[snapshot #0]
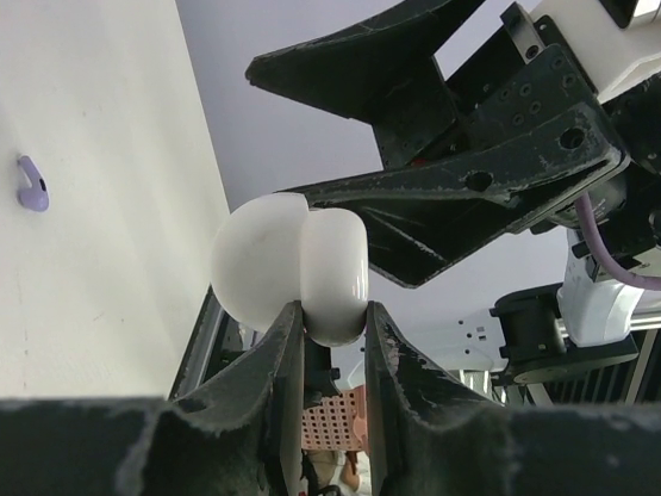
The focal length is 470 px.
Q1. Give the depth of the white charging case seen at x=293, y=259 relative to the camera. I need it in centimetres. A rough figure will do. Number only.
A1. 14

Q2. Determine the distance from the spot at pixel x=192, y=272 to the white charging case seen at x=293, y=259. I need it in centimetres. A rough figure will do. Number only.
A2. 43

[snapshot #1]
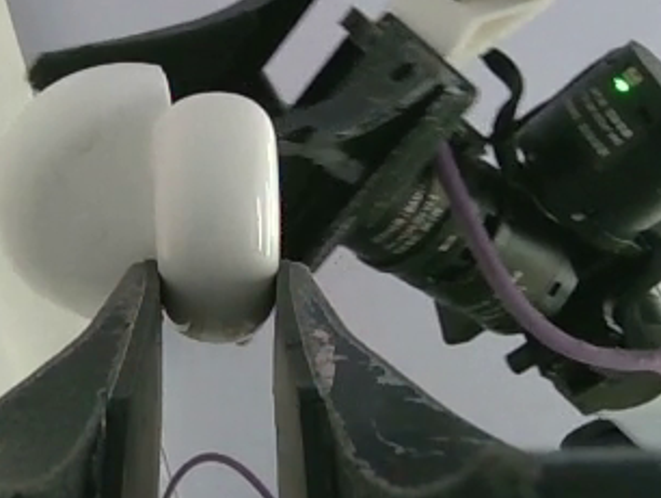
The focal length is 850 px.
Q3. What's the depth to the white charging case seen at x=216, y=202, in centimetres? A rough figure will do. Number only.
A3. 13

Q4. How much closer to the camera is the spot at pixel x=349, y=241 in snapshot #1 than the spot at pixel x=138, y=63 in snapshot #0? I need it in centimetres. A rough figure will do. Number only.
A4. 15

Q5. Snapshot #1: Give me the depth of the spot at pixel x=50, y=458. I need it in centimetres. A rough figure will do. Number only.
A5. 7

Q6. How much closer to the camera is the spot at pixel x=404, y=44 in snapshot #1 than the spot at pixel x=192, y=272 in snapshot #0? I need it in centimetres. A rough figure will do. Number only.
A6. 27

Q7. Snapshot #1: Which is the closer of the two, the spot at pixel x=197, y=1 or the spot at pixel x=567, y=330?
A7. spot at pixel x=567, y=330

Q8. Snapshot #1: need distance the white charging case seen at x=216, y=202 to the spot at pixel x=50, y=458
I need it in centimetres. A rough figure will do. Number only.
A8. 7

